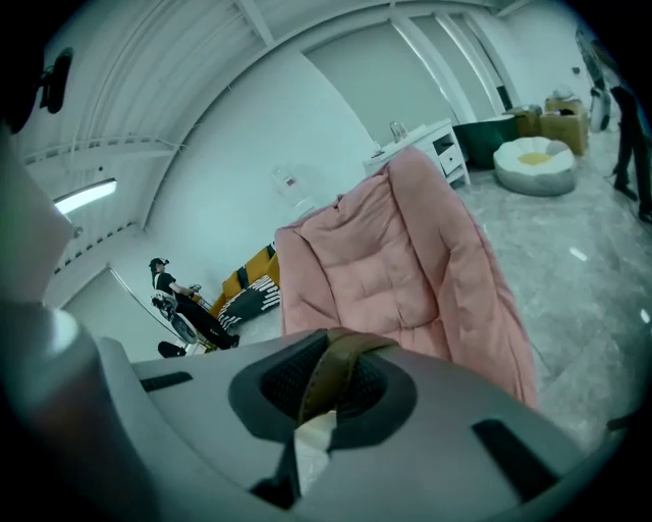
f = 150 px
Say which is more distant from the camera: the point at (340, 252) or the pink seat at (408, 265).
point at (340, 252)
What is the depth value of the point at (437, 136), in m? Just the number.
1.123
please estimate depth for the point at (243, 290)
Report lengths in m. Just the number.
2.248
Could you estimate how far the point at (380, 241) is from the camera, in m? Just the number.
0.485
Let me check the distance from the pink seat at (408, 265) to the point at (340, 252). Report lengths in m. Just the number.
0.230
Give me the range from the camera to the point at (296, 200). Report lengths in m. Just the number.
1.667
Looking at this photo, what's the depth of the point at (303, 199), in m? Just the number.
1.684
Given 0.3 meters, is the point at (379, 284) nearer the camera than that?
no
